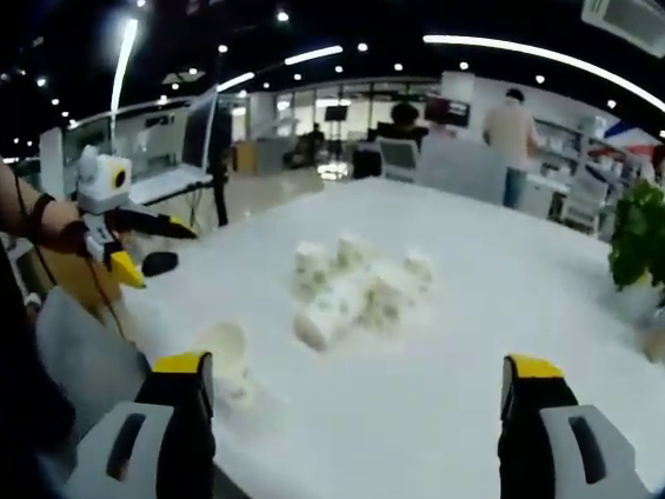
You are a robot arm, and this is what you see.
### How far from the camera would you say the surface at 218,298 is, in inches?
Roughly 15.5 inches

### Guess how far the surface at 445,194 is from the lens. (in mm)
Roughly 1017 millimetres

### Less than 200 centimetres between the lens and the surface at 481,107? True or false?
False

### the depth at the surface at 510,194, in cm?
Roughly 187.3 centimetres

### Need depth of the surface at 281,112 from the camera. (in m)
Roughly 5.253 metres

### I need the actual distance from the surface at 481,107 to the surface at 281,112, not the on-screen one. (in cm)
Roughly 442.5 centimetres

